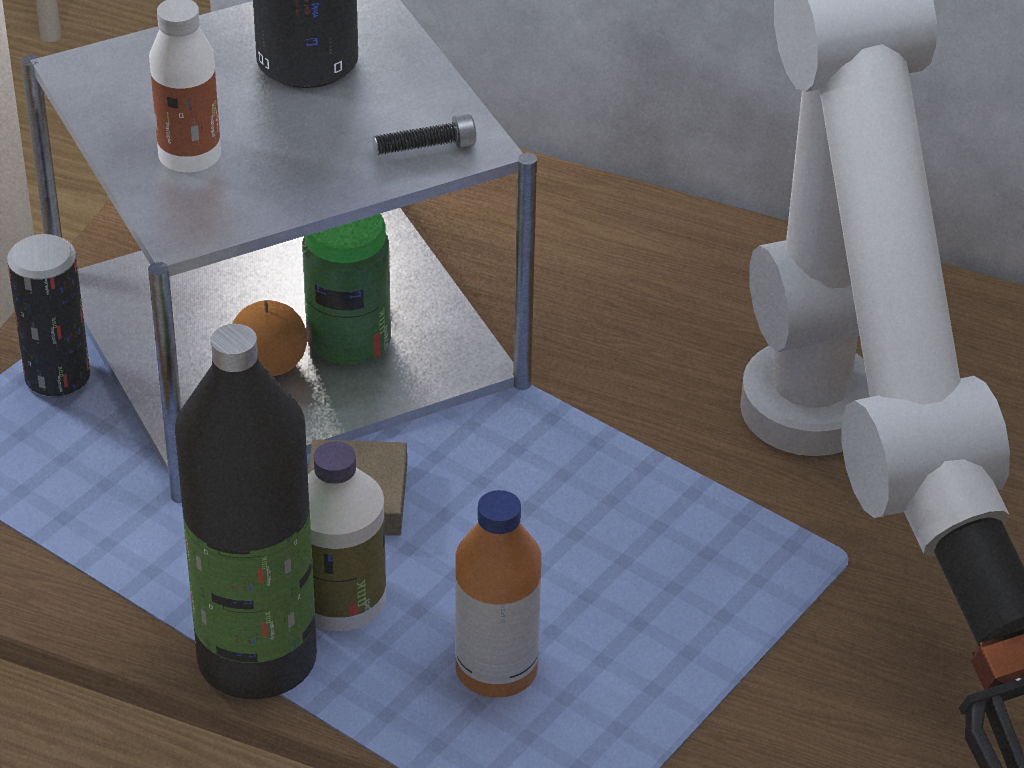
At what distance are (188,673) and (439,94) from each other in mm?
489

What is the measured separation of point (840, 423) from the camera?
2.138 m

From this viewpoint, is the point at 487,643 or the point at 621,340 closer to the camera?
the point at 487,643

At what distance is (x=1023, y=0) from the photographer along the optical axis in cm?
214.5

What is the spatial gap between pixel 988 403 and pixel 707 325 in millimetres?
439

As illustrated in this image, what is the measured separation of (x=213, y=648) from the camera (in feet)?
6.358

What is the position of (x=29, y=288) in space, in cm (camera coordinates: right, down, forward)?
(-37.5, -7.4, 210.9)

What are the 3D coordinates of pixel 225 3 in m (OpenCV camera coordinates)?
(-0.262, -0.348, 2.485)

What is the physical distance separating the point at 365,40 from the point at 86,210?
49.69 inches

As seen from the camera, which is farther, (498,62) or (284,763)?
(284,763)

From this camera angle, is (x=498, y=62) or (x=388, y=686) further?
(x=498, y=62)

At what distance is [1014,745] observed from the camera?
5.863 ft

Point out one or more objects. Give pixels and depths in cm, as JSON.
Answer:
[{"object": "jar", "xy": [348, 291], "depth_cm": 214.9}, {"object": "bottle", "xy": [184, 90], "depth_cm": 198.3}]

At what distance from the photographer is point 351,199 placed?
201.4 centimetres

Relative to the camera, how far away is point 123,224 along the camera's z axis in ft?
7.733

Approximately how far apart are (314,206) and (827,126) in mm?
383

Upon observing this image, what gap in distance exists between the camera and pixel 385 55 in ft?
7.044

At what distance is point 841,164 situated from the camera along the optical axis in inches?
75.11
